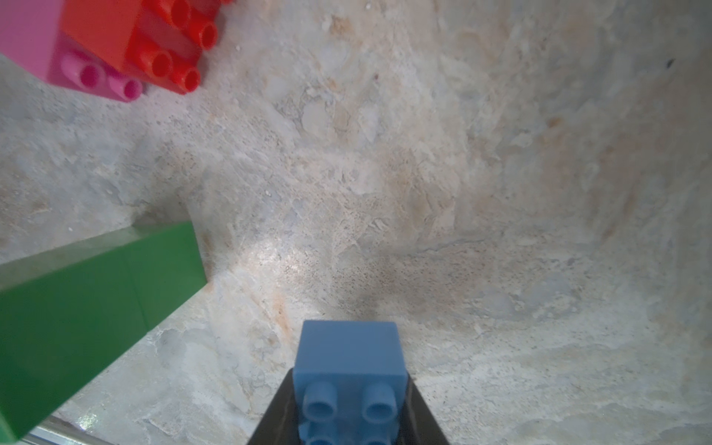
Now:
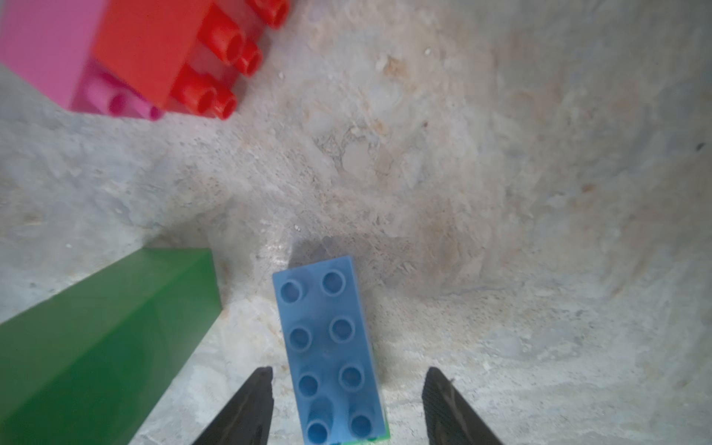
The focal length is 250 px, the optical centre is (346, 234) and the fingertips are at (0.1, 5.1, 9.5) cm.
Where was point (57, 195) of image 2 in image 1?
[58, 182]
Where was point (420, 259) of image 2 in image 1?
[391, 214]
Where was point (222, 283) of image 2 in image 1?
[204, 256]
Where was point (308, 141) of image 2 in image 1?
[269, 106]
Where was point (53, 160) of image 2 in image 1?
[54, 149]
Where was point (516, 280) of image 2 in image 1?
[494, 230]
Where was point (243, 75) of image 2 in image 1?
[203, 50]
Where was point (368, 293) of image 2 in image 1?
[344, 255]
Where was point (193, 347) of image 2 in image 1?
[172, 310]
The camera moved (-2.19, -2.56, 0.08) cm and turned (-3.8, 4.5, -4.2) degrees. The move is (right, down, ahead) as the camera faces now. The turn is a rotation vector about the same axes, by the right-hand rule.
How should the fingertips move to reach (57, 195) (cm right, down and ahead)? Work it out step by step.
Same point in image 1: (58, 182)
Lens distortion: small
Without the rotation = (58, 182) rotated by (3.8, -4.5, 4.2) degrees = (7, 133)
Shift in y = 133 - 195 = -62 px
Pixels from centre = 133 - 234 = -101 px
Depth = (focal length · move down - pixels from centre · move ahead) / shift = (250 · (-2.56) - (-101) · 0.08) / (-62) = (-640 - (-8.08)) / (-62) = -631.92 / (-62) = 10.2 cm
Right of the camera = (x - centre x) · depth / focal length = (57 - 346) · 10.2 / 250 = -11.8 cm
Down from the camera = (y - centre y) · depth / focal length = (195 - 234) · 10.2 / 250 = -1.6 cm
Offset = (right, down, depth) - fingertips = (-11.8, -1.6, 10.2) - (0.1, 5.1, 9.5) = (-11.9, -6.7, 0.7) cm
Would the fingertips close on that exact spot? no
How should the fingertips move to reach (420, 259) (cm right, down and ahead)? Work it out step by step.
Same point in image 1: (391, 214)
Lens distortion: small
Without the rotation = (391, 214) rotated by (3.8, -4.5, 4.2) degrees = (373, 200)
Shift in y = 200 - 259 = -59 px
Pixels from centre = 200 - 234 = -34 px
Depth = (focal length · move down - pixels from centre · move ahead) / shift = (250 · (-2.56) - (-34) · 0.08) / (-59) = (-640 - (-2.72)) / (-59) = -637.28 / (-59) = 10.8 cm
Right of the camera = (x - centre x) · depth / focal length = (420 - 346) · 10.8 / 250 = 3.2 cm
Down from the camera = (y - centre y) · depth / focal length = (259 - 234) · 10.8 / 250 = 1.1 cm
Offset = (right, down, depth) - fingertips = (3.2, 1.1, 10.8) - (0.1, 5.1, 9.5) = (3.1, -4.0, 1.3) cm
Would the fingertips close on that exact spot? no
